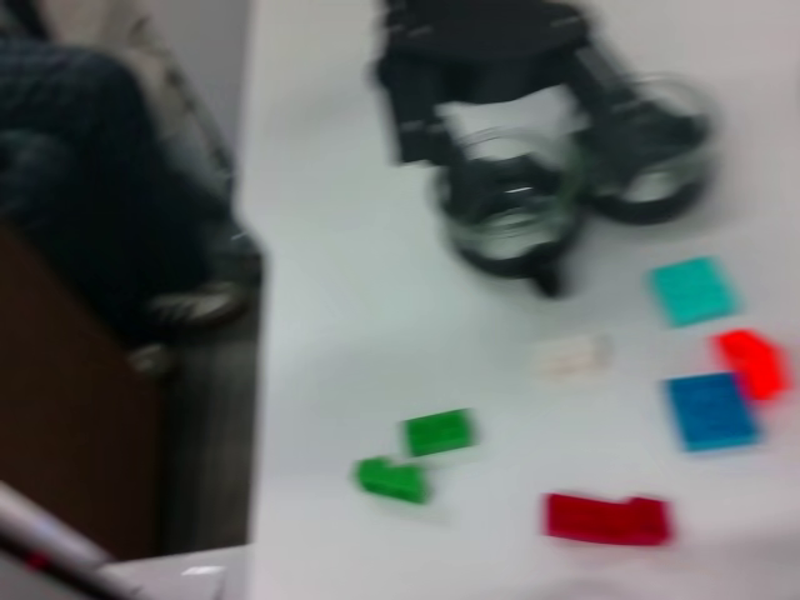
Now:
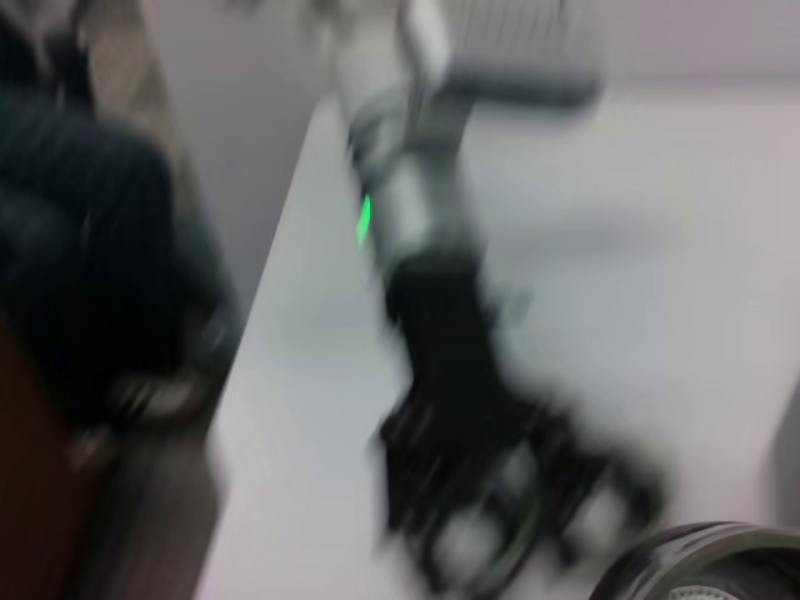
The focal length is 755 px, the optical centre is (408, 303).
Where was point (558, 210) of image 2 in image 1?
out of view
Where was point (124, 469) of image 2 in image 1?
[185, 373]
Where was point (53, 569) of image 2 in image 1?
[142, 472]
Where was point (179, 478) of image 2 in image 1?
[239, 368]
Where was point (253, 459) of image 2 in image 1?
[285, 219]
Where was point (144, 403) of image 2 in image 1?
[187, 307]
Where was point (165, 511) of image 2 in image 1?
[234, 401]
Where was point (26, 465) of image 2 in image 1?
[89, 377]
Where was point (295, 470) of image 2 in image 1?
[330, 217]
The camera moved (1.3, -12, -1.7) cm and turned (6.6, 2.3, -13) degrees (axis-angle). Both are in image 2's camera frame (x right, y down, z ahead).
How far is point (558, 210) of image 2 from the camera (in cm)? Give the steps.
Match in image 1: out of view, so can't triangulate
Depth ≈ 65.0 cm
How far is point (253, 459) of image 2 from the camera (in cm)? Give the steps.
Match in image 1: (285, 219)
Lens distortion: small
Corrected for the turn = (285, 219) rotated by (-6.6, -2.3, 13) degrees = (267, 276)
Disparity in y = 276 − 459 = -183 px
Pixels from centre = 276 − 303 = -27 px
Depth = (focal length × move down − pixels from centre × move ahead) / disparity = (755 × (-12) − (-27) × (-1.7)) / (-183) = (-9060 − 45.9) / (-183) = -9105.9 / (-183) = 49.8 cm
